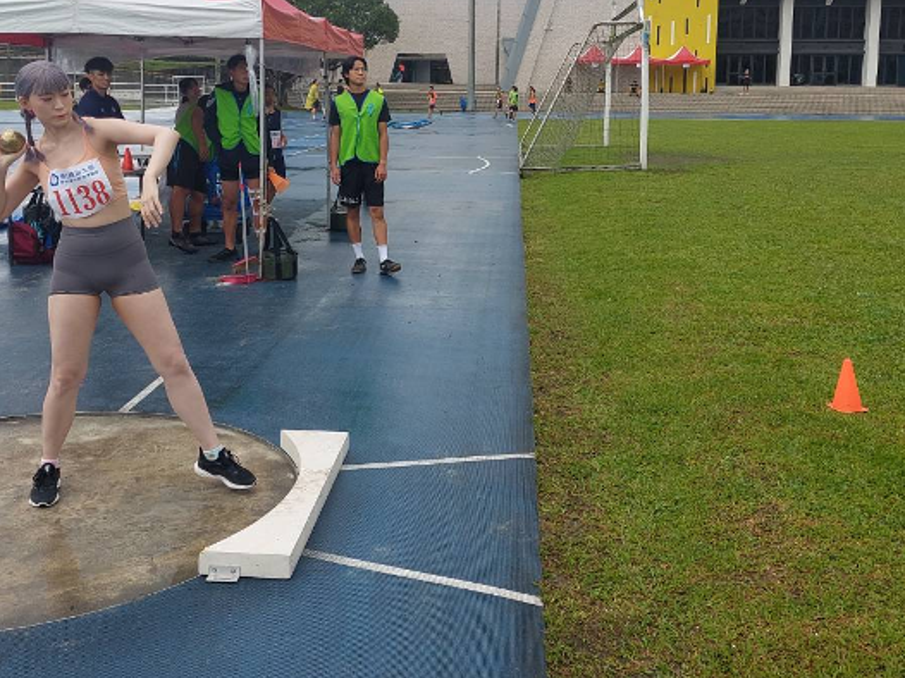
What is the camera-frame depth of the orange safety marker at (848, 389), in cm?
562.9
